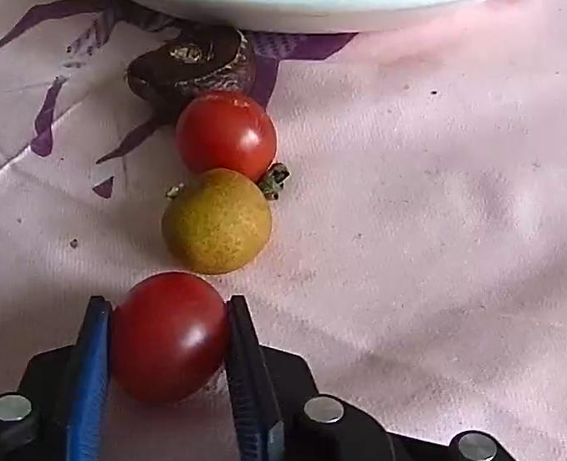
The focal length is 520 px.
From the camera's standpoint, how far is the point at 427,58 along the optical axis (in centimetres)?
18.8

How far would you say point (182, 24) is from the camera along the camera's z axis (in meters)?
0.206

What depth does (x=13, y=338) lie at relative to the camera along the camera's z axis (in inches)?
5.08

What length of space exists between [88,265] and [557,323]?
0.447 feet

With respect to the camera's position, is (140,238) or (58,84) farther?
(58,84)

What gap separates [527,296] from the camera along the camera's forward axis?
134 millimetres

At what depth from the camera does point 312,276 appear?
0.141m

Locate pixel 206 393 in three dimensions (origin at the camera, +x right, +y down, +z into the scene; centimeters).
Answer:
(-1.7, 4.0, 12.0)

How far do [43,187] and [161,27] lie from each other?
0.302 feet

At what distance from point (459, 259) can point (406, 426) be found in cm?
5.0

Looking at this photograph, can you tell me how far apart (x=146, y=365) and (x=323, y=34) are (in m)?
0.147

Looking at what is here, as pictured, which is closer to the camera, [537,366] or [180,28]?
[537,366]

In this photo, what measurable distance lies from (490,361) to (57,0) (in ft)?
0.820

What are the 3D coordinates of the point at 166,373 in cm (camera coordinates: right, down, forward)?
(-2.3, 3.0, 10.1)

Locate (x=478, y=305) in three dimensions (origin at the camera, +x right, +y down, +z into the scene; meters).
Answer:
(0.054, 0.021, 0.134)

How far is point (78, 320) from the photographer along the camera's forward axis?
0.436 ft

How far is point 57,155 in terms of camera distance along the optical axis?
169mm

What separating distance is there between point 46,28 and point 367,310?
19.5 cm

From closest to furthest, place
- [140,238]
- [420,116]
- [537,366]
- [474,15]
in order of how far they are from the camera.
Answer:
[537,366]
[140,238]
[420,116]
[474,15]

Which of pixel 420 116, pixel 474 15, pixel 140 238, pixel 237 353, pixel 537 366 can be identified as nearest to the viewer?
pixel 237 353

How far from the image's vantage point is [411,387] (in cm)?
12.2

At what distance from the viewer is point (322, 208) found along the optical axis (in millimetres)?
153

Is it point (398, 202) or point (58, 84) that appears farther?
point (58, 84)
